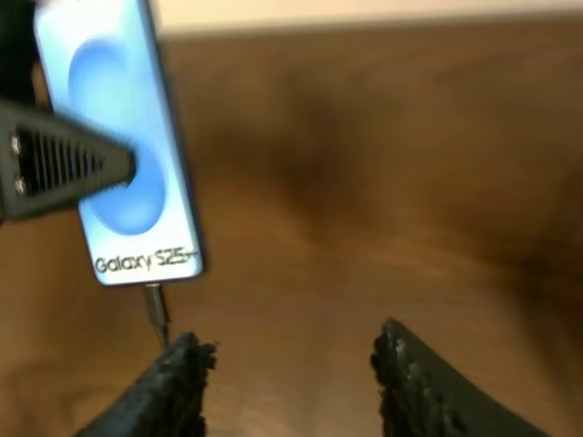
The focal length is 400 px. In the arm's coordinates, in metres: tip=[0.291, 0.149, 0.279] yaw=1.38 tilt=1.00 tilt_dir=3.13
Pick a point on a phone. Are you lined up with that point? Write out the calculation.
Phone: at (95, 37)
Going straight down, the gripper lands at: (369, 427)
Offset right in the picture: about -0.090 m
Offset up in the picture: about 0.152 m
Picture right, in the arm's axes = (cos(yaw), sin(yaw)) = (cos(1.38), sin(1.38)) = (0.190, 0.982)
Picture up, in the arm's axes = (-sin(yaw), cos(yaw)) = (-0.982, 0.190)
Move = offset right * picture right + offset up * picture up = -0.090 * (0.190, 0.982) + 0.152 * (-0.982, 0.190) = (-0.166, -0.059) m
Target = tip + move = (0.291, 0.149) + (-0.166, -0.059) = (0.125, 0.090) m
Length of the move = sqrt((-0.166)^2 + (-0.059)^2) = 0.176 m
Lined up (within 0.02 m)? 0.176 >= 0.02, so no
